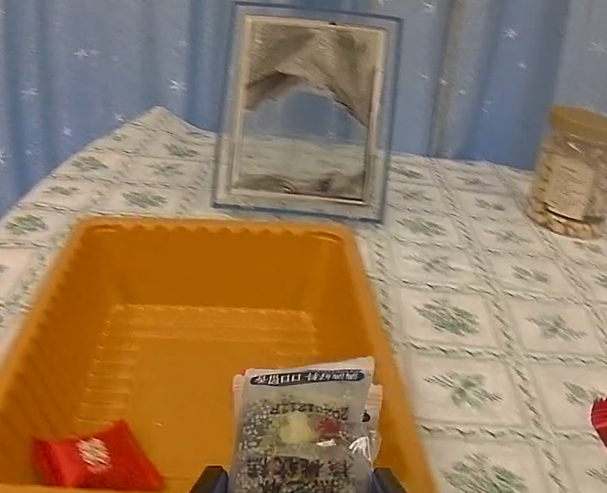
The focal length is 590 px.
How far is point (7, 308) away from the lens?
1.411ft

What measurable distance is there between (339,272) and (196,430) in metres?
0.154

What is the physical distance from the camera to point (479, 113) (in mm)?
898

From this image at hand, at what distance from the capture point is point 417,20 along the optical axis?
791 mm

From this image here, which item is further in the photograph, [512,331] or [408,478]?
[512,331]

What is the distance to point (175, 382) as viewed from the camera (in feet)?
1.236

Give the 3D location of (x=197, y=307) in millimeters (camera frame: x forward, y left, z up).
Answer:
(453, 83, -46)

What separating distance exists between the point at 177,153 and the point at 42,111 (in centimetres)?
32.5

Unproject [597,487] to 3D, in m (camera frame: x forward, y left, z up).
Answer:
(0.314, -0.187, -0.145)

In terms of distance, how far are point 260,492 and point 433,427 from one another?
0.811 feet

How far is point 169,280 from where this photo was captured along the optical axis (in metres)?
0.446

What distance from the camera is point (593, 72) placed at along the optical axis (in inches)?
32.49

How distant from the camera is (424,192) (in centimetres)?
71.7

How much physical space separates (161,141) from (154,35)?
0.191 meters

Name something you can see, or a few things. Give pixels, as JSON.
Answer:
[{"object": "clear nut packet", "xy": [301, 469]}]

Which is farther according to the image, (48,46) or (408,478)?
(48,46)

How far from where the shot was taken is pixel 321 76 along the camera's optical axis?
22.99 inches

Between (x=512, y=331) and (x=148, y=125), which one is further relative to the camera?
(x=148, y=125)
